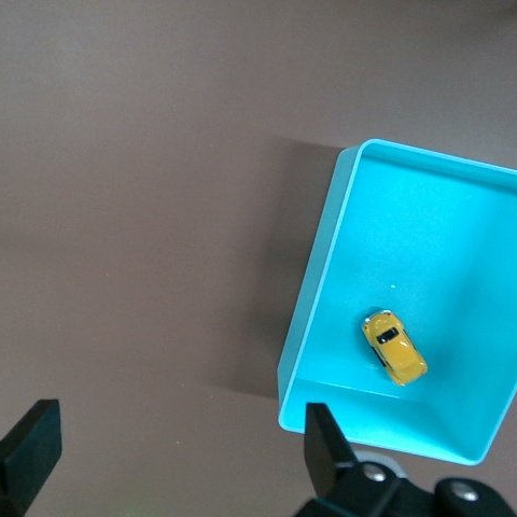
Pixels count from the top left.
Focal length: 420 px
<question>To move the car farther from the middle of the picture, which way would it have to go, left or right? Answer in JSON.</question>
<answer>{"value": "right"}</answer>
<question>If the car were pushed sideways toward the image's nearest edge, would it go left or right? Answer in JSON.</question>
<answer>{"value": "right"}</answer>
